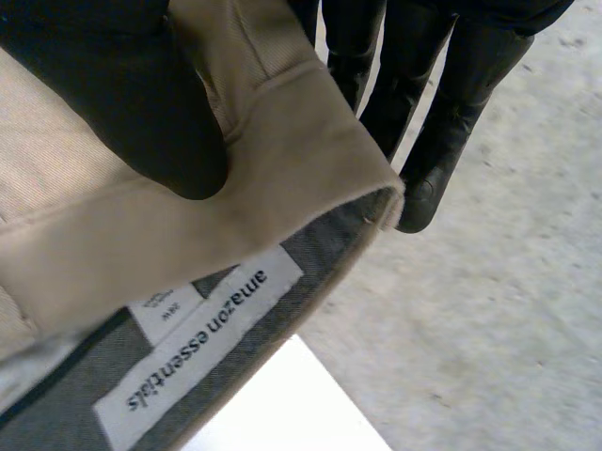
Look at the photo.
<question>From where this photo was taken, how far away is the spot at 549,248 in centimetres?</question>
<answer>about 49 centimetres</answer>
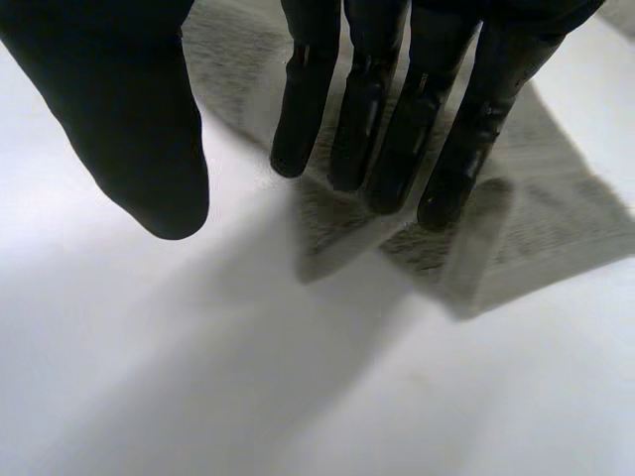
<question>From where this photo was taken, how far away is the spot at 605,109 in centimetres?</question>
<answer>about 41 centimetres</answer>
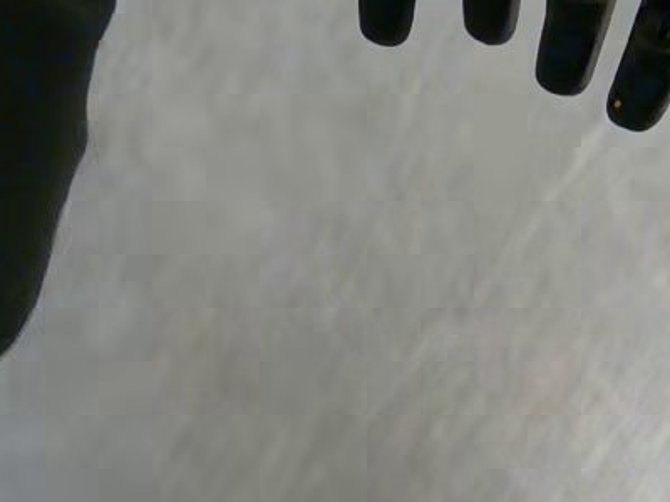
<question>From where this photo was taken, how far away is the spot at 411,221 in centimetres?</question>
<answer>about 77 centimetres</answer>
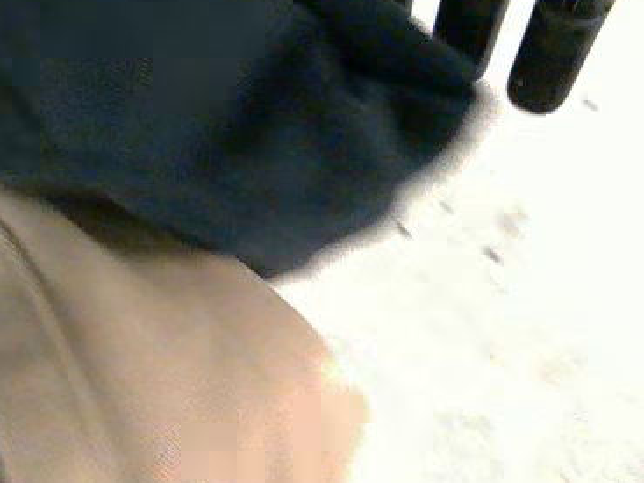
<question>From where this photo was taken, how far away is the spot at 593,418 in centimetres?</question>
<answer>about 58 centimetres</answer>
